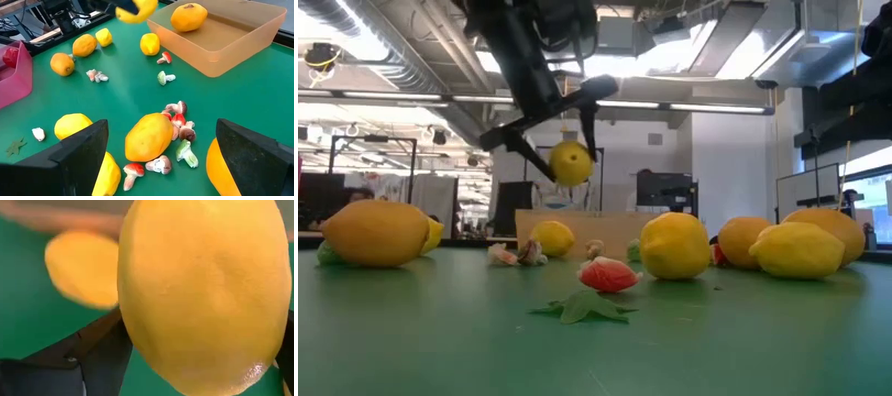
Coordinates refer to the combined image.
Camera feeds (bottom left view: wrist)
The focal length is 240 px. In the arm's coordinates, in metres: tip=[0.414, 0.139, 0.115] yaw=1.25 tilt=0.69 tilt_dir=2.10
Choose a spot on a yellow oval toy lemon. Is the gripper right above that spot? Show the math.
Yellow oval toy lemon: at (206, 278)
Where the gripper would land: (194, 314)
Error right in the picture ~ -0.018 m (measured in the arm's xy plane; from this camera angle, the point appears right of the landing spot)
Error up in the picture ~ 0.012 m
Picture right, in the arm's axes = (cos(yaw), sin(yaw)) = (cos(1.25), sin(1.25)) = (0.315, 0.949)
Picture up, in the arm's axes = (-sin(yaw), cos(yaw)) = (-0.949, 0.315)
Move = error right * picture right + error up * picture up = -0.018 * (0.315, 0.949) + 0.012 * (-0.949, 0.315) = (-0.017, -0.013) m
New position = tip + move = (0.414, 0.139) + (-0.017, -0.013) = (0.397, 0.126) m
Length of the move = sqrt((-0.017)**2 + (-0.013)**2) = 0.021 m
Lined up (within 0.02 m)? 0.021 >= 0.02, so no
